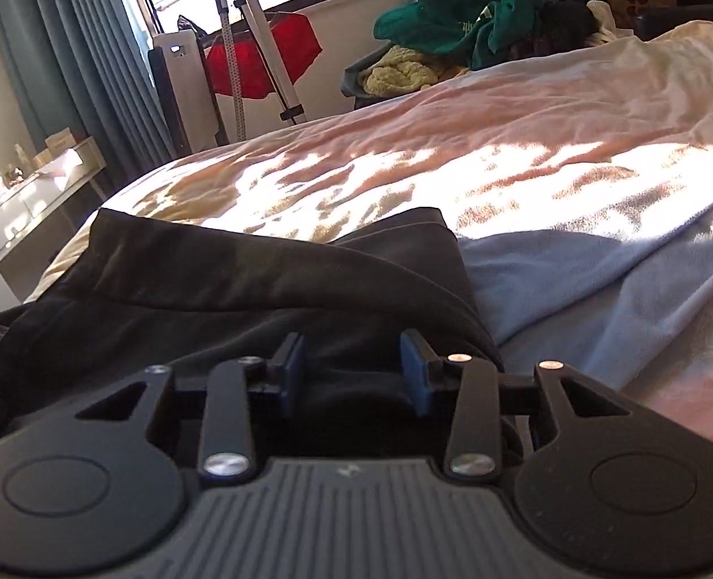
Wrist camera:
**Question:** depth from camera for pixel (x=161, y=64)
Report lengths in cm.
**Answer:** 83.5 cm

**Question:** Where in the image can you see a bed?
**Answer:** (x=541, y=165)

